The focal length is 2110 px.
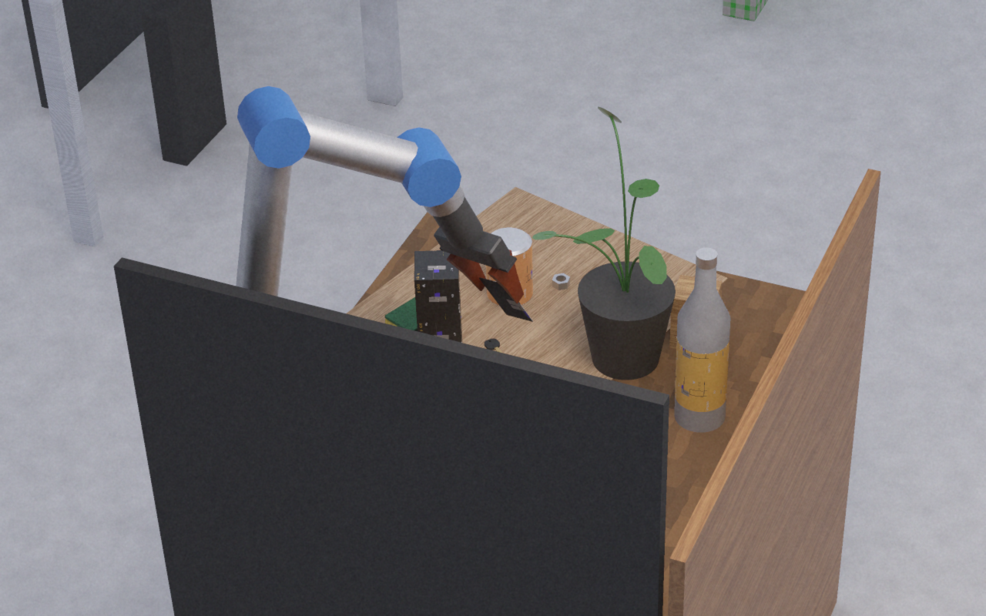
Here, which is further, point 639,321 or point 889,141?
point 889,141

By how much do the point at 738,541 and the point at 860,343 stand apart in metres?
0.659

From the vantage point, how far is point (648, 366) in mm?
3214

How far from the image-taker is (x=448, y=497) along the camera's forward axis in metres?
2.669

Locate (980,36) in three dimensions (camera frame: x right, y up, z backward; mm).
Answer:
(1221, 680, -5296)

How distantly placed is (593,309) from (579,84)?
210.3 cm

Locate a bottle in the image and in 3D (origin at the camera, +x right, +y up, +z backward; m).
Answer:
(702,351), at (0.301, -0.062, -3.030)

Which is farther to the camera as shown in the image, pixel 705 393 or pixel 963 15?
pixel 963 15

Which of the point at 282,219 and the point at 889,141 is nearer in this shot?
the point at 282,219

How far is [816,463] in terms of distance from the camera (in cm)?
326.7

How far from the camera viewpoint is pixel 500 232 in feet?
10.973

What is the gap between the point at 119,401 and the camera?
4.277 m

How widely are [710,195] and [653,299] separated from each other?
65.46 inches

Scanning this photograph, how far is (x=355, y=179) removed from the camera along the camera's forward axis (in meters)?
4.878

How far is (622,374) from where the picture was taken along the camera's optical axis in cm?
321.2

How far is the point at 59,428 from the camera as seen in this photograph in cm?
421.7

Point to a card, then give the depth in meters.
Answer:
[505, 300], 2.978 meters

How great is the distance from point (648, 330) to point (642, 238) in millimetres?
1532

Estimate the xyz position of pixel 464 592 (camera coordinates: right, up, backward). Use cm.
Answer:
(-3.7, -37.2, -276.6)
